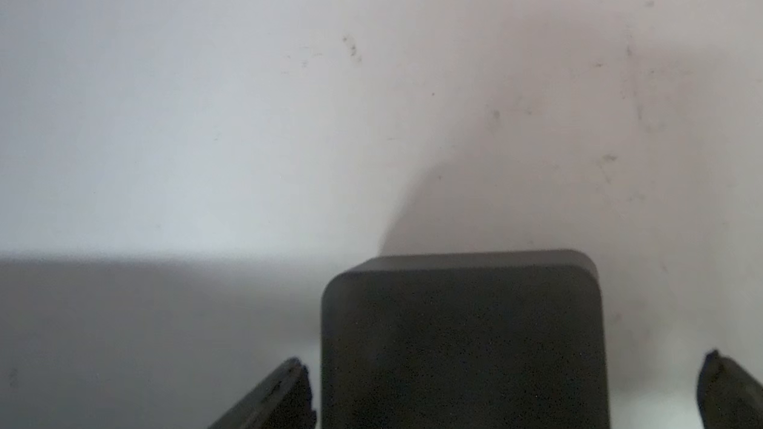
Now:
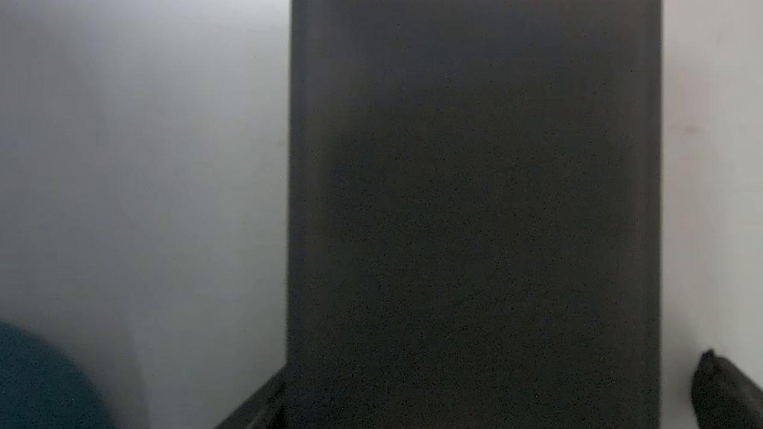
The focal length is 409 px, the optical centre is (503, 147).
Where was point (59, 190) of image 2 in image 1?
out of view
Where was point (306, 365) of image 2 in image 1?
moved
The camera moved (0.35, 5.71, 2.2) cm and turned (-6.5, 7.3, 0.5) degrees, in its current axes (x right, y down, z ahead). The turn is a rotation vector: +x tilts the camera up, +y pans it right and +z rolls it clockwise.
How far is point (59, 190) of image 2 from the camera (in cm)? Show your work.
Same point in image 1: out of view, so can't triangulate
Depth ≈ 9.5 cm
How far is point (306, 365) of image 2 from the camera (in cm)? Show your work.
Same point in image 1: it moved, so can't triangulate
Depth ≈ 6.9 cm
